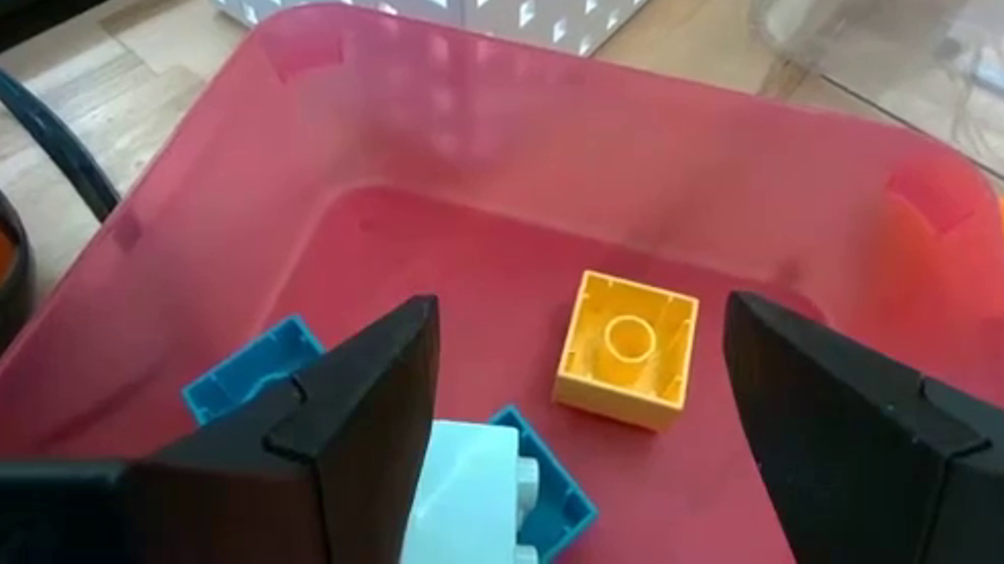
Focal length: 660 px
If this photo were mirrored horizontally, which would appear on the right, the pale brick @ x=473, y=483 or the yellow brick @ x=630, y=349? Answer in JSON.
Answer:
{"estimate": "the pale brick"}
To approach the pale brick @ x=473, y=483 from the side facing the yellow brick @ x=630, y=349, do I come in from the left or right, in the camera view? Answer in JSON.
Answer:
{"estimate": "right"}
